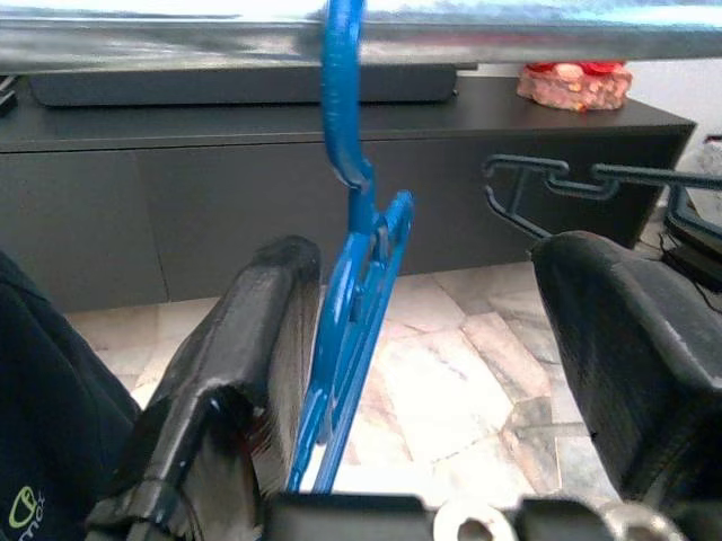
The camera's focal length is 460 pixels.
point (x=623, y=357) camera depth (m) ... 0.066
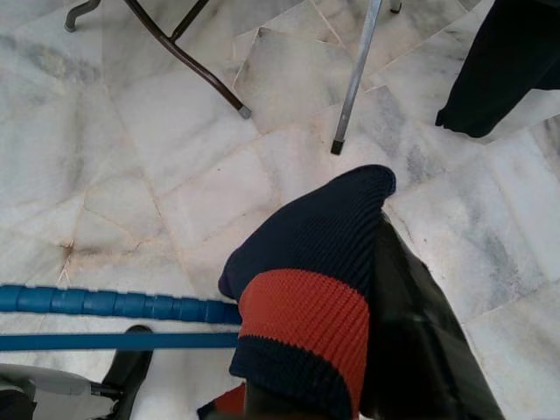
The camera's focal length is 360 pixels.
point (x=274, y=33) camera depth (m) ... 0.930
